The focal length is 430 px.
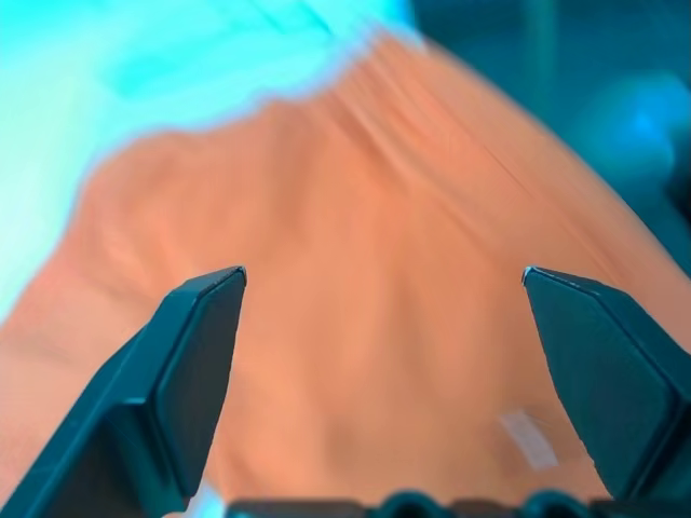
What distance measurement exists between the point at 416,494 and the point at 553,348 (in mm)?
51

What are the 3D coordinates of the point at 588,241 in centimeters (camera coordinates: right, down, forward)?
(12.1, -1.0, 21.0)

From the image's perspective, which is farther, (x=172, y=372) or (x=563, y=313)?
(x=563, y=313)

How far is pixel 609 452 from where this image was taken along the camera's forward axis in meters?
0.074

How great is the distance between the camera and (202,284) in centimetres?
8.8

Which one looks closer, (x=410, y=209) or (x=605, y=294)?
(x=605, y=294)

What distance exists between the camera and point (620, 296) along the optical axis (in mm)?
80

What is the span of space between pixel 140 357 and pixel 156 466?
0.056 ft

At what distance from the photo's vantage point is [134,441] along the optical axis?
6.2 centimetres

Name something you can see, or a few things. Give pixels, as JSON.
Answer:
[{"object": "shorts", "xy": [379, 216]}]

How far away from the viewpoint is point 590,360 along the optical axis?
8.0 centimetres

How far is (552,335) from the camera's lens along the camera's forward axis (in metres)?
0.095

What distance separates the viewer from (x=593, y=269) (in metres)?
0.203

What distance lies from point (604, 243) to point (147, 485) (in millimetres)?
215

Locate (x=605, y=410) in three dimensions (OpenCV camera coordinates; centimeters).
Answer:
(4.6, 2.7, 7.5)

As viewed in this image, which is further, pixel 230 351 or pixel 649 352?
pixel 230 351

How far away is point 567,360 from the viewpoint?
0.290 feet
